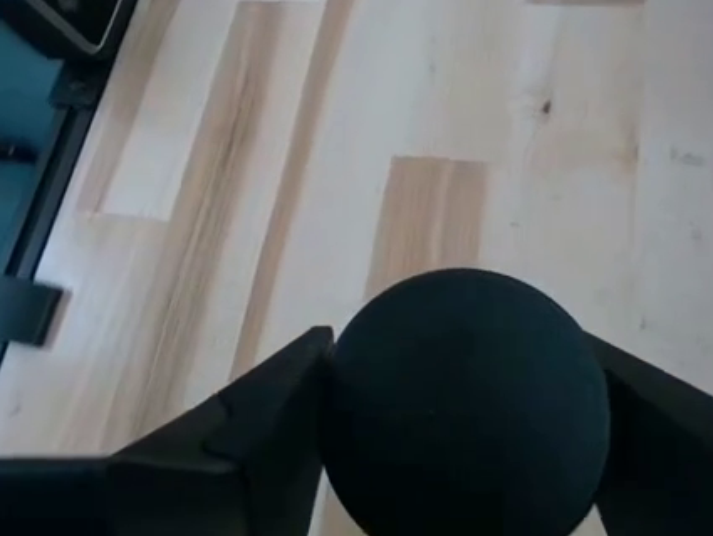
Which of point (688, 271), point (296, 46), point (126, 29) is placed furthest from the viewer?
point (126, 29)

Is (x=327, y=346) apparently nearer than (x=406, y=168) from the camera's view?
Yes

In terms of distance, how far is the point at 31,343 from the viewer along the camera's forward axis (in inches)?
8.79

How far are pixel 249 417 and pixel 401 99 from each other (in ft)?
0.578

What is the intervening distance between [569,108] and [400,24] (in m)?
0.082

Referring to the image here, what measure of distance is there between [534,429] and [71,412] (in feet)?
0.628

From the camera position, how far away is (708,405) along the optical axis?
6.9cm

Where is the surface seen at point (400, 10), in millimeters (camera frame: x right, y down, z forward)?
(19, -111, 233)

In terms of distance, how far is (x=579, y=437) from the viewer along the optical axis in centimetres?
7.8

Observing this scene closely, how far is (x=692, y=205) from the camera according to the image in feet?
0.590

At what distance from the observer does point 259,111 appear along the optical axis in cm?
23.5

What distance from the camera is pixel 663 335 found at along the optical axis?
170mm

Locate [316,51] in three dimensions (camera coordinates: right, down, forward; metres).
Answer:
(-0.017, -0.094, 0.237)

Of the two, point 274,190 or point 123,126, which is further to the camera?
point 123,126

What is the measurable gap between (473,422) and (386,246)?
124mm

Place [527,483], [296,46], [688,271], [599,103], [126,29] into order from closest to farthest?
1. [527,483]
2. [688,271]
3. [599,103]
4. [296,46]
5. [126,29]

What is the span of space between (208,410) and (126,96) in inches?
8.81

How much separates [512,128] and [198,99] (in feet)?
0.448

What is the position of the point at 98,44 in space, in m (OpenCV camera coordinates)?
(-0.114, -0.099, 0.248)

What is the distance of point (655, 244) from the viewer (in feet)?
0.588

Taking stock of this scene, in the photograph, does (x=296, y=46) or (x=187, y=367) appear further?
(x=296, y=46)

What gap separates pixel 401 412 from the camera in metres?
0.086

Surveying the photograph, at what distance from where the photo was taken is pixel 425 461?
0.276 ft
